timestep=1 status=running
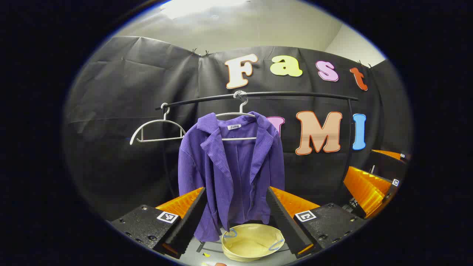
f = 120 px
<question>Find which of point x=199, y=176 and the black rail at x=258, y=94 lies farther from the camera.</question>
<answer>The black rail at x=258, y=94.</answer>
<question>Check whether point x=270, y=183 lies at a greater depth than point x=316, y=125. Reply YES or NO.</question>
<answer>NO.</answer>
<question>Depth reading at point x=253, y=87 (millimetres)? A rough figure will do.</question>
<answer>About 742 millimeters.</answer>
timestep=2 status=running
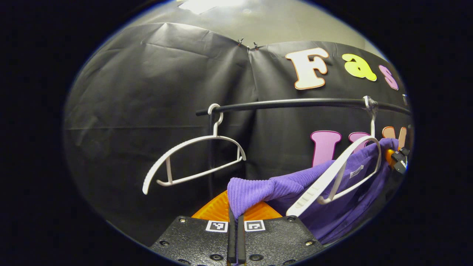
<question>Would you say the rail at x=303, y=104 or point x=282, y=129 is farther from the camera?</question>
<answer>Point x=282, y=129.</answer>
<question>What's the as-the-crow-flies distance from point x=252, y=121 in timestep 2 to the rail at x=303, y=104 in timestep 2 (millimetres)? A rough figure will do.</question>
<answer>About 441 millimeters.</answer>
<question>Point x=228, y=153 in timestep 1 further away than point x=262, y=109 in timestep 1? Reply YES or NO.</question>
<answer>NO.</answer>
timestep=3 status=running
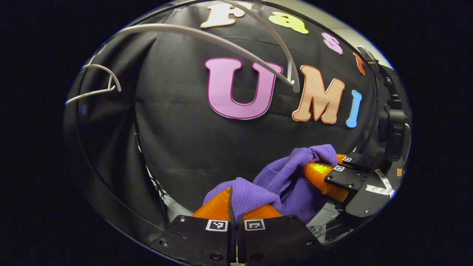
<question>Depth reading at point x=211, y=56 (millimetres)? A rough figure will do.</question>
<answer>About 376 millimeters.</answer>
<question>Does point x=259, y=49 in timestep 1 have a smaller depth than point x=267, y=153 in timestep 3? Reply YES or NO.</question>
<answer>NO.</answer>
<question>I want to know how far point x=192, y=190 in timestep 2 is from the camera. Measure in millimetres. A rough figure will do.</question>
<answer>About 391 millimeters.</answer>
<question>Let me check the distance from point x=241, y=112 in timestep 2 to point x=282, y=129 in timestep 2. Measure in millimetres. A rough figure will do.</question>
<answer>About 227 millimeters.</answer>
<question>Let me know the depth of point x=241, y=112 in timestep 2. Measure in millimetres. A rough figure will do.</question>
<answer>About 563 millimeters.</answer>
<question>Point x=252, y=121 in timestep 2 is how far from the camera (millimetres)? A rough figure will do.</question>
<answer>About 621 millimeters.</answer>
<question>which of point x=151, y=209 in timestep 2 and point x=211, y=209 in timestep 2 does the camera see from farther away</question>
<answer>Point x=151, y=209 in timestep 2.</answer>
